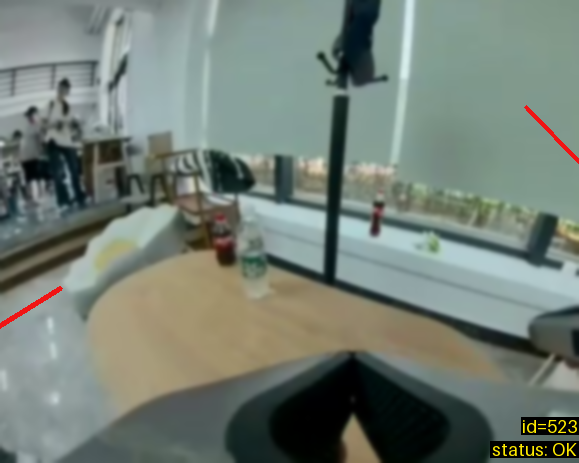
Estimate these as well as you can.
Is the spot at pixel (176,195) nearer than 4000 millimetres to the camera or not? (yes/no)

Yes

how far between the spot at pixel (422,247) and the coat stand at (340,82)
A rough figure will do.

~788 millimetres

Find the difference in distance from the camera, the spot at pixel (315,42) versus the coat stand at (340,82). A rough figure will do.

~490 millimetres

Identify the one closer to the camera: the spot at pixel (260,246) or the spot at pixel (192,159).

The spot at pixel (260,246)

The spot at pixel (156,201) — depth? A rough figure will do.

~1832 millimetres

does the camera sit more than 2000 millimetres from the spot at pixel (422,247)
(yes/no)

No

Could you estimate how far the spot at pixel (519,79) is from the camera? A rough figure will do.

~500 millimetres

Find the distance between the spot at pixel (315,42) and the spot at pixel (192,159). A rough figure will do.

~978 millimetres

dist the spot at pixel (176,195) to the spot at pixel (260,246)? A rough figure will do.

~1740 millimetres

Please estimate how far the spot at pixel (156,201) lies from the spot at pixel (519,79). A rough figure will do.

~2507 millimetres

